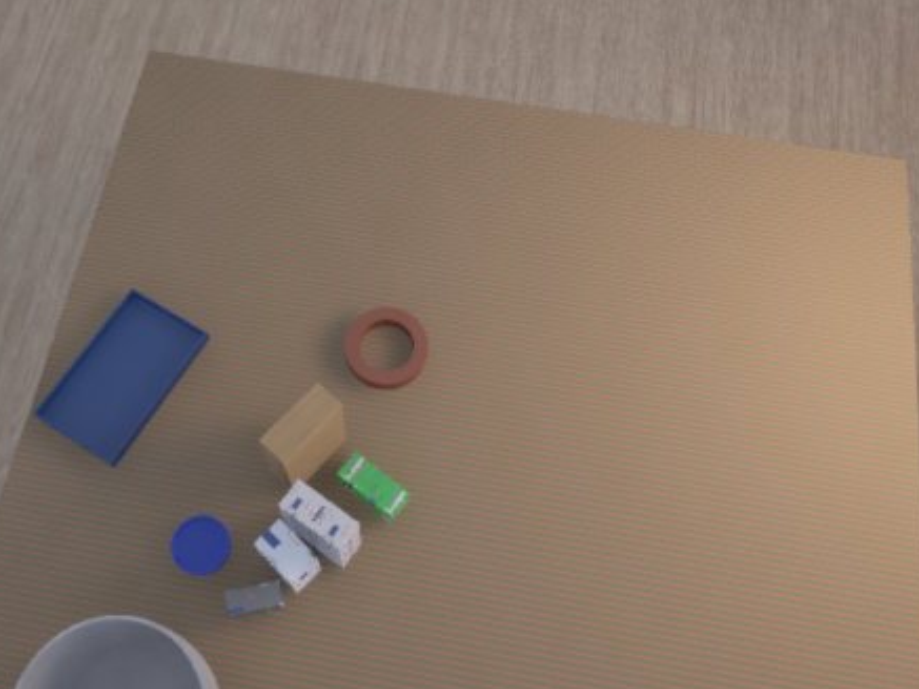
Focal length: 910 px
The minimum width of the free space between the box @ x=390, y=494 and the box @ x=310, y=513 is 2 inches.
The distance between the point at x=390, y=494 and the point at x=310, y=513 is 6 inches.
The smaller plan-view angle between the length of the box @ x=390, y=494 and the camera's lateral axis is 37 deg.
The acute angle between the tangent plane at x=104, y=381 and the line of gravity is 90 deg.
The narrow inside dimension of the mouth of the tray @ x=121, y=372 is 5 inches.
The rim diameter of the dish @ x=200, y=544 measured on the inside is 3 inches.
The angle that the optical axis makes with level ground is 68 deg.
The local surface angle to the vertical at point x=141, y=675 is 90 deg.
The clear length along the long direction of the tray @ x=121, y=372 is 8 inches.
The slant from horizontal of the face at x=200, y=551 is 0 deg.
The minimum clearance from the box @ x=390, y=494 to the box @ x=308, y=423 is 1 inch.
